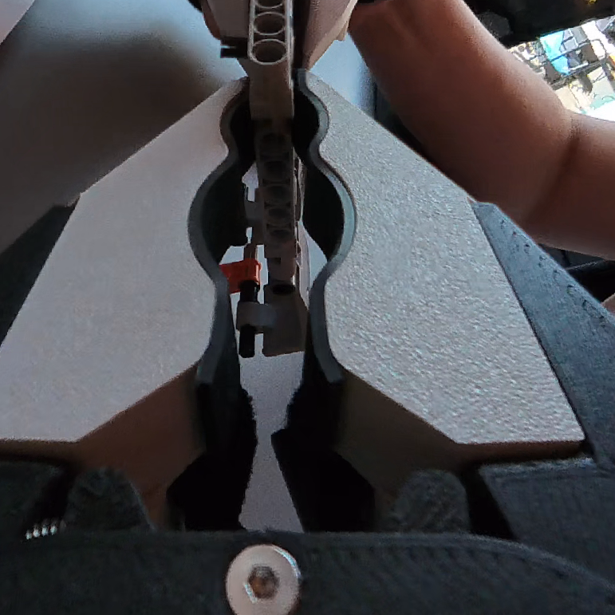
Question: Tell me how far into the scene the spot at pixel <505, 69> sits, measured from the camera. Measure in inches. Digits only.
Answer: 14.9

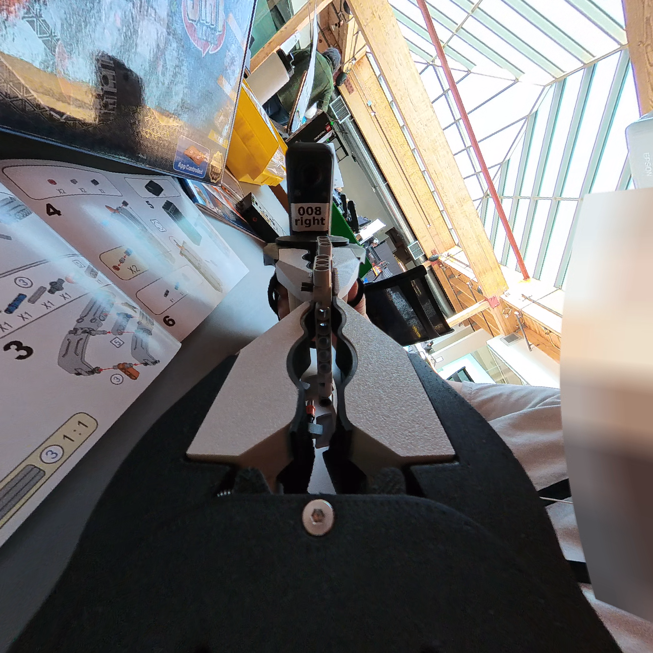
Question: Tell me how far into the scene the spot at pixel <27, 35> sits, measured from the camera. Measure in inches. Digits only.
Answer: 4.5

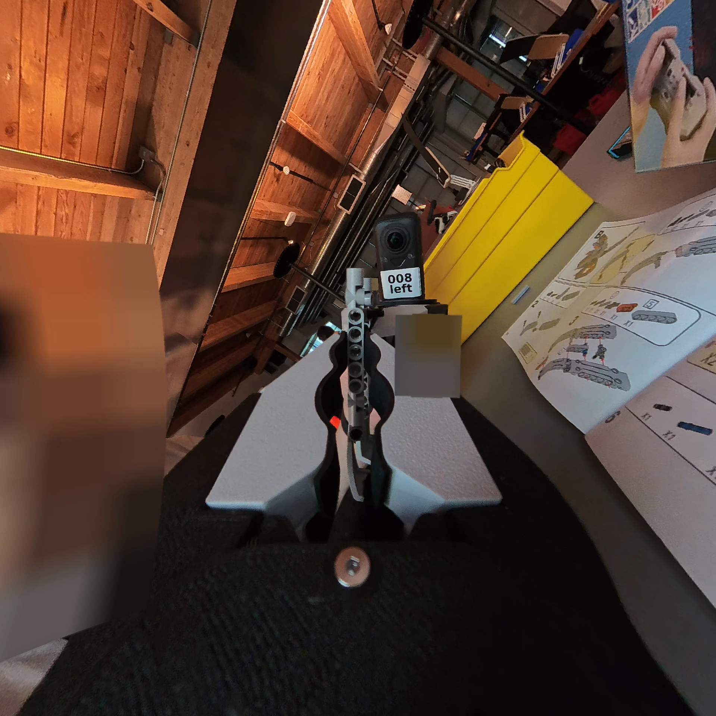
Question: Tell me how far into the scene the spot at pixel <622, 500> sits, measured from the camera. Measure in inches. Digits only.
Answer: 4.5

